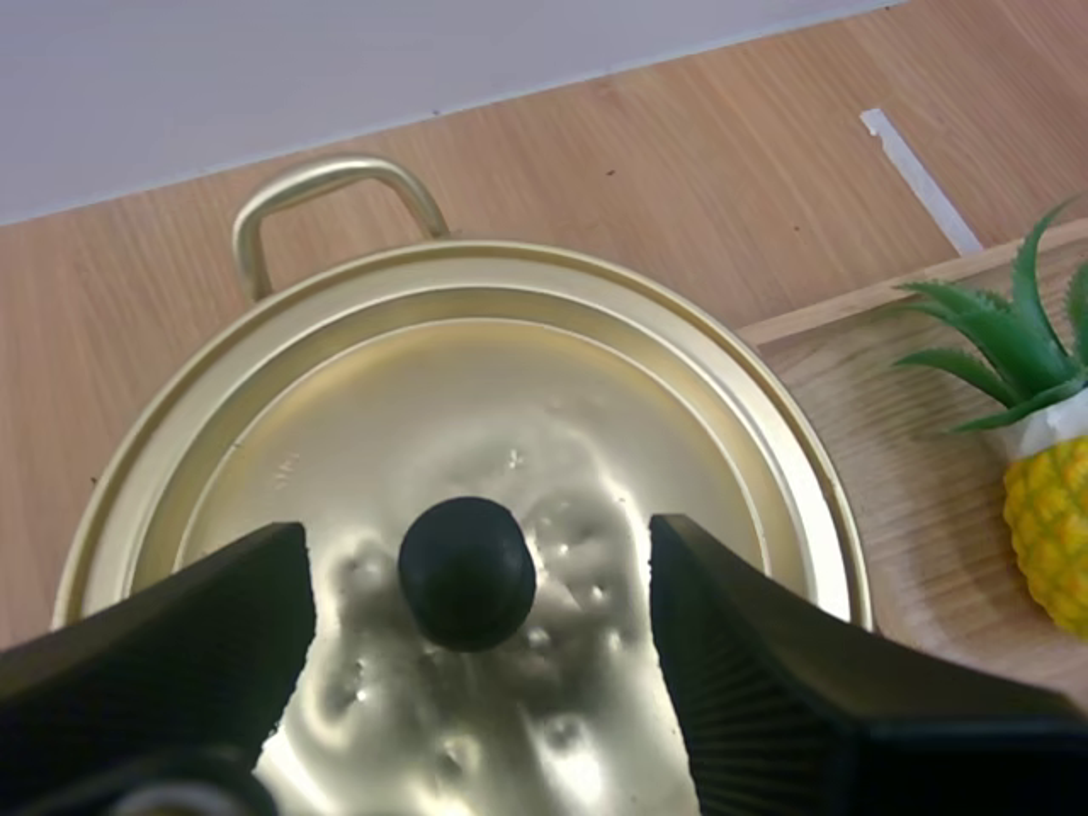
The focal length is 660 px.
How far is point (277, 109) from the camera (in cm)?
26.7
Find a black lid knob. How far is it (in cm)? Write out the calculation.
Position in the image: (466, 573)
Opposite edges: (408, 604), (526, 545)
Apparent size = √((526 − 408)² + (604 − 545)²) = 132 px
Physical size ≈ 2.4 cm
Depth = focal length × physical size / apparent size = 660 × 2.4 / 132 = 12.0 cm
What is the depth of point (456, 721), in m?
0.131
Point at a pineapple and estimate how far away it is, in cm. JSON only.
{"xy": [1044, 510], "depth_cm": 18.5}
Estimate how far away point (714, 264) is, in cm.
26.7
